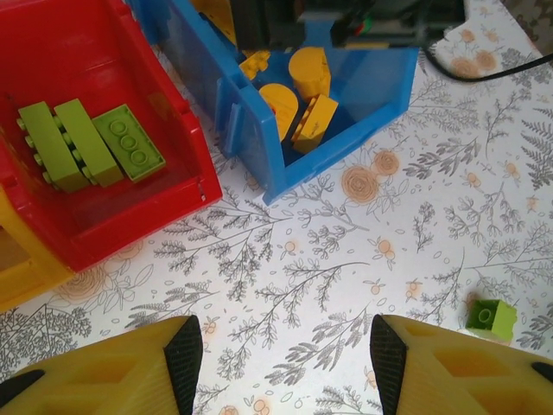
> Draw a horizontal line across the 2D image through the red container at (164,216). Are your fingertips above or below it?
below
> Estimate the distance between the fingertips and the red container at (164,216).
0.184 m
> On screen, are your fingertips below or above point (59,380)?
above
